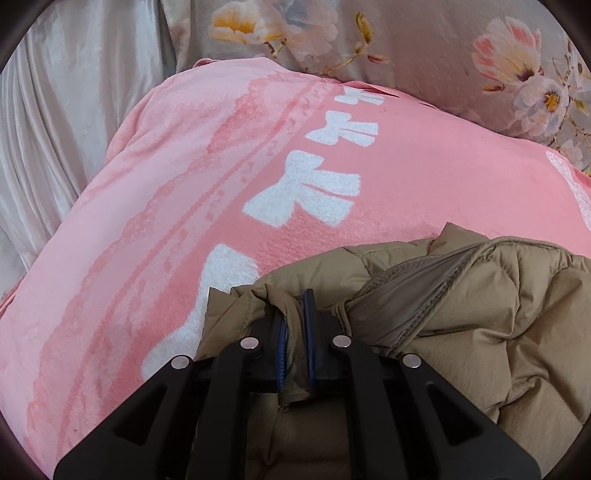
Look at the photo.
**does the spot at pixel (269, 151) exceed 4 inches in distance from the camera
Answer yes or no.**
yes

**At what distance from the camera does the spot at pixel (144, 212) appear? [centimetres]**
Looks like 21.0 centimetres.

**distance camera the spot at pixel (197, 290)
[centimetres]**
Depth: 14.2 centimetres.

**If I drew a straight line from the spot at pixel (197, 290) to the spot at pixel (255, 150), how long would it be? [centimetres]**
I get 19.8 centimetres.

